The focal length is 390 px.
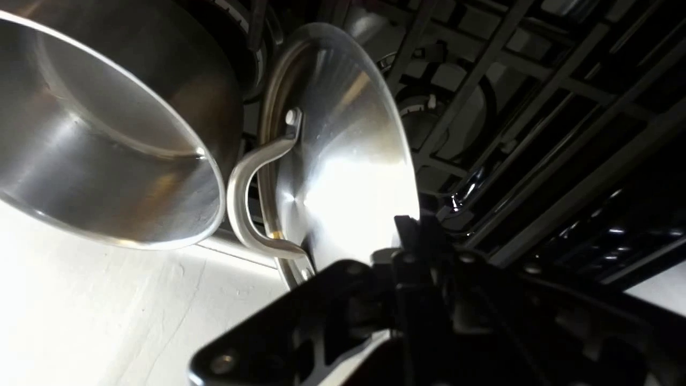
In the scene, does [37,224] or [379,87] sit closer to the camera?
[379,87]

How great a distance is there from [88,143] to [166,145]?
0.200 feet

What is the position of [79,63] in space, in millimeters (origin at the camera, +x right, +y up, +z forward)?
(-207, 103, 305)

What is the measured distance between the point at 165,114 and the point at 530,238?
0.361m

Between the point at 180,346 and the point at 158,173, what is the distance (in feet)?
0.694

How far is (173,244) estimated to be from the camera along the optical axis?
306 millimetres

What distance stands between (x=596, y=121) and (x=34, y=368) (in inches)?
21.85

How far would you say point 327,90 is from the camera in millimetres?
213

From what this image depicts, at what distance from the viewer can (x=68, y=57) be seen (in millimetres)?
301

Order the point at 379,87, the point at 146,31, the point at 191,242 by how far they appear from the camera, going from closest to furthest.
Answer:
the point at 379,87
the point at 146,31
the point at 191,242

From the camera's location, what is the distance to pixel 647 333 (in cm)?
9.4

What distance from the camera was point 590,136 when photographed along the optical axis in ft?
0.973

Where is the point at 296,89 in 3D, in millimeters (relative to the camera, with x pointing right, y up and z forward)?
(-29, 63, 232)

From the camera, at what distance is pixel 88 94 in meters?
0.324

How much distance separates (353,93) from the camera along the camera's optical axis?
0.192 metres

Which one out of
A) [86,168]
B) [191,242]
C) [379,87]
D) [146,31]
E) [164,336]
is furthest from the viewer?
[164,336]

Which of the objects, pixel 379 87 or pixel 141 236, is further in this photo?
pixel 141 236

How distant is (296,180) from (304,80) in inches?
2.50

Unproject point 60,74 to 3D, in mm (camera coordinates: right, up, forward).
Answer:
(-225, 96, 311)

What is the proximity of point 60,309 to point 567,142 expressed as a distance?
52.9 cm

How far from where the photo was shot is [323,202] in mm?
233

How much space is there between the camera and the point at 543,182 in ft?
1.119
